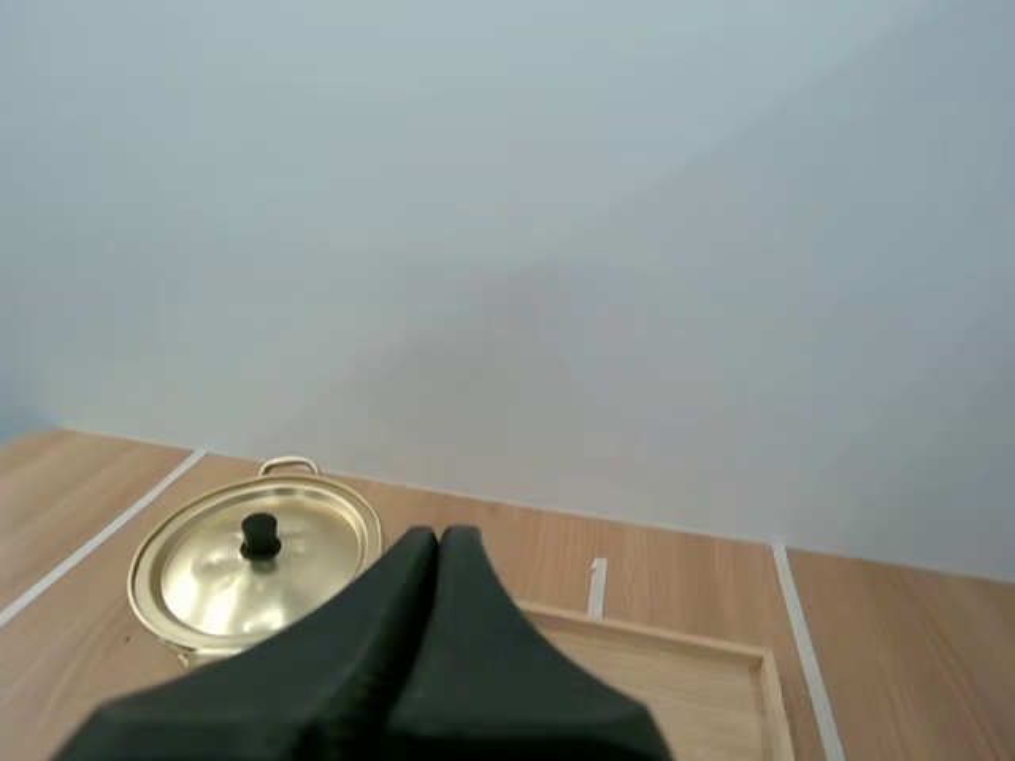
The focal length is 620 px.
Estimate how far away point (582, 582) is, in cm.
53.1
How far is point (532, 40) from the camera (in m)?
0.43
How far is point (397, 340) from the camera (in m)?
0.57
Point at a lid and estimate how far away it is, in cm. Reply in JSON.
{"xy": [262, 547], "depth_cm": 42.5}
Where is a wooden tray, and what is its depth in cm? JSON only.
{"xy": [709, 690], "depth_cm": 42.9}
